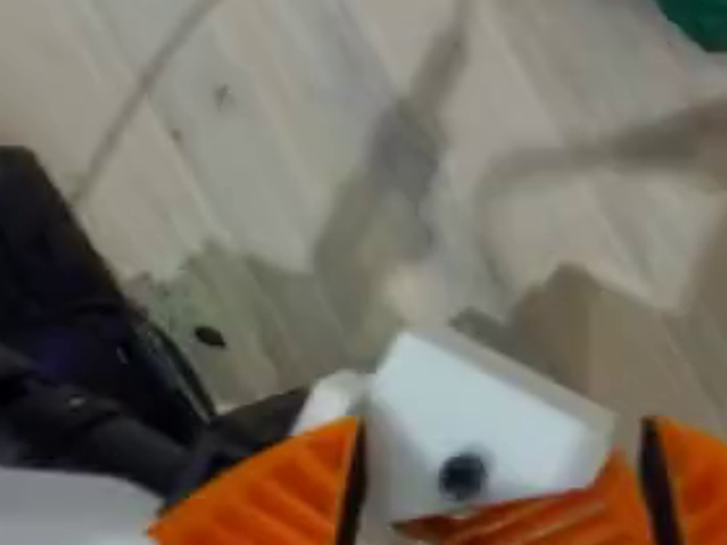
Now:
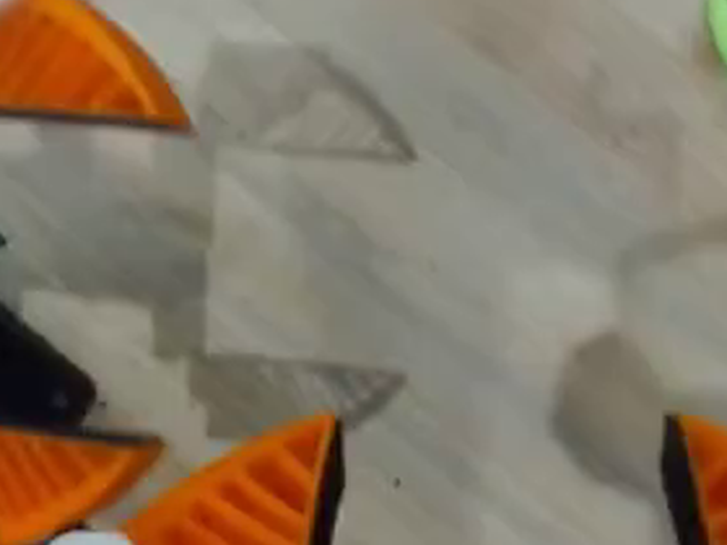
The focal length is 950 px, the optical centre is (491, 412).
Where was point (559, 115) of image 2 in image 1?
out of view
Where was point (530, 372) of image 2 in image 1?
out of view
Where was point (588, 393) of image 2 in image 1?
out of view
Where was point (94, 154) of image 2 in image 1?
[368, 301]
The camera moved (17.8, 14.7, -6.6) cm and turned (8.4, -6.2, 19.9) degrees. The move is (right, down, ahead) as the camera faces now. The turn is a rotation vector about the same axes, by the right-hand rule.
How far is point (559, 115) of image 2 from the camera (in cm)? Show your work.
Match in image 1: out of view, so can't triangulate
Depth by eye ≈ 39.5 cm
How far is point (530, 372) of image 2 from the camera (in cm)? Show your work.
Match in image 1: out of view, so can't triangulate
Depth by eye ≈ 41.7 cm
